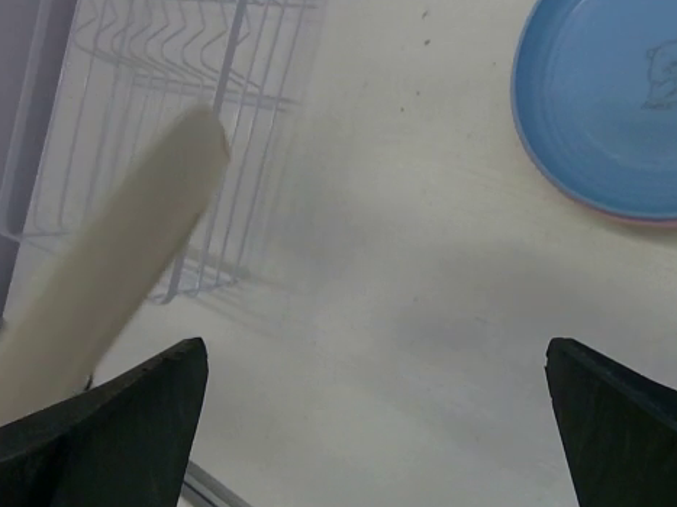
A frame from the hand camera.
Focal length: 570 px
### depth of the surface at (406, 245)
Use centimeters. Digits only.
51.2

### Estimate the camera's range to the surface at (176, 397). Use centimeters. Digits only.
12.9

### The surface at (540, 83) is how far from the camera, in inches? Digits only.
15.8

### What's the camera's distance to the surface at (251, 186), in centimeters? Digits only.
62.2

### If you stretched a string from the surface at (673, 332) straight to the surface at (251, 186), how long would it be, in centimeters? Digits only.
42.6

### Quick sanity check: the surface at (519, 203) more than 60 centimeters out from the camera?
No.

